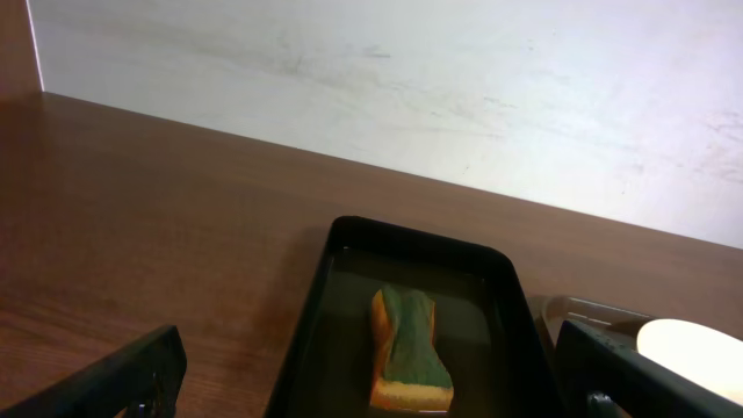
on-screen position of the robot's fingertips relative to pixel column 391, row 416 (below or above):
above
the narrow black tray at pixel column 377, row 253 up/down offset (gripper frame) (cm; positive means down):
15
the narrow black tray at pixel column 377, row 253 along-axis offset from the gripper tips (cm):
27
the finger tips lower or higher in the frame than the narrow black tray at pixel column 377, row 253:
lower
